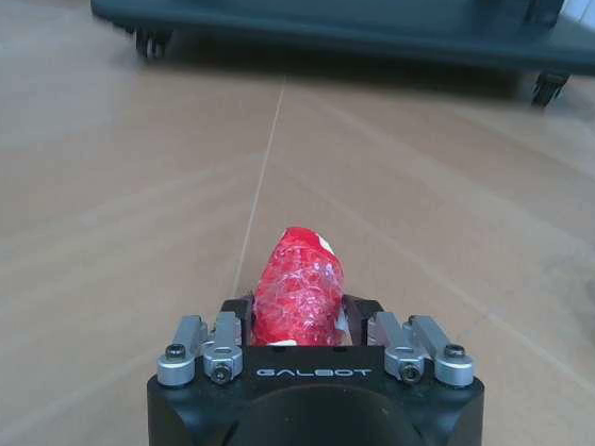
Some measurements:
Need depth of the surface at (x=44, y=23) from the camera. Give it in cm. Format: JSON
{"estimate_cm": 47.1}
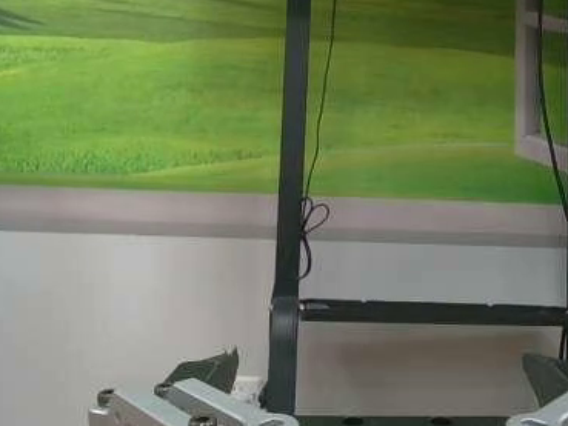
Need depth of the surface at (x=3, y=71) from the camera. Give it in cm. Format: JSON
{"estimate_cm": 94.1}
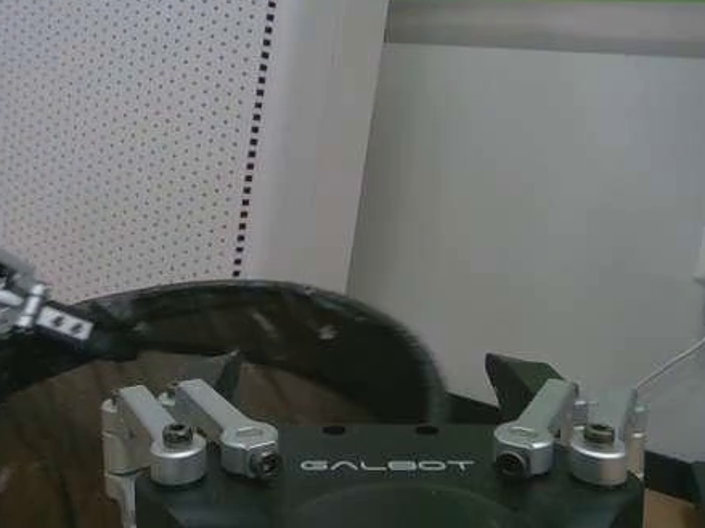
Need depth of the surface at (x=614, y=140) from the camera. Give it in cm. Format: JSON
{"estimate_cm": 79.4}
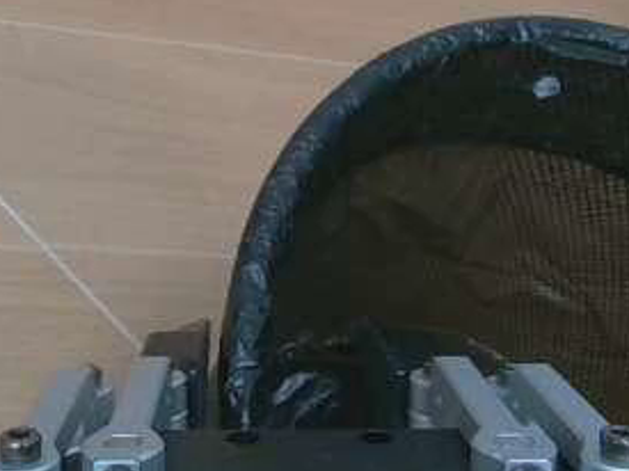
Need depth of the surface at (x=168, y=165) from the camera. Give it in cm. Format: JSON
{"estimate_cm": 41.8}
